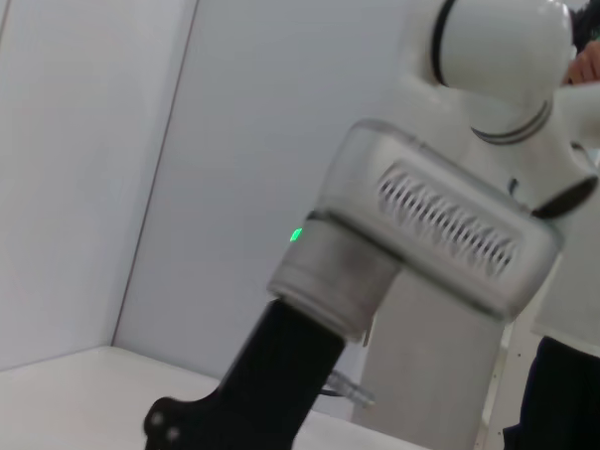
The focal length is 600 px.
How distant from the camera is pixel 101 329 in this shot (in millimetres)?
907

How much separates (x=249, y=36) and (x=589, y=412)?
0.860 metres

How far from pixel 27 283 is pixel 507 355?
150.7 cm

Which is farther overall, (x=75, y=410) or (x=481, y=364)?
(x=481, y=364)

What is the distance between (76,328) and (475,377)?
1.354 m

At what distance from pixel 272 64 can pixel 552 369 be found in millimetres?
740

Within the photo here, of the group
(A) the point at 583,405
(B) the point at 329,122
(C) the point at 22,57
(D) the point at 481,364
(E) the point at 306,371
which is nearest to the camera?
(E) the point at 306,371

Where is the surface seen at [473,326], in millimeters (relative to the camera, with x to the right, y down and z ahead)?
(527, 309, 1858)

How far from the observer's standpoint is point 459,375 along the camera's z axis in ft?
6.076

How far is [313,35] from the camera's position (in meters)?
0.916

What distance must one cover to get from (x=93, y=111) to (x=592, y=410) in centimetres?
94.7

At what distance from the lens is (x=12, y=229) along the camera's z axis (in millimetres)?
663

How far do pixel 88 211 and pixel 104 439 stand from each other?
0.311m

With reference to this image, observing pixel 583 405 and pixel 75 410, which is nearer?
pixel 75 410

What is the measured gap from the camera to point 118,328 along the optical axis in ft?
3.098

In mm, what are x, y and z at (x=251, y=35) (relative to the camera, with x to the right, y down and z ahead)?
(-74, -291, 934)

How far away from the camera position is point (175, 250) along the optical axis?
938 mm

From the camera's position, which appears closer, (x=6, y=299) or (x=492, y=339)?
(x=6, y=299)

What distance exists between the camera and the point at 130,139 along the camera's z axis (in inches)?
33.71

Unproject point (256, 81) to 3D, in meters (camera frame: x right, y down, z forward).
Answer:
(-0.066, -0.219, 0.929)

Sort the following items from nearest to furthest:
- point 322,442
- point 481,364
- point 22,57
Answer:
1. point 22,57
2. point 322,442
3. point 481,364

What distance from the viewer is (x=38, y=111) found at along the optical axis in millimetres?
657

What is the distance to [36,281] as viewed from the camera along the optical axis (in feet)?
2.389
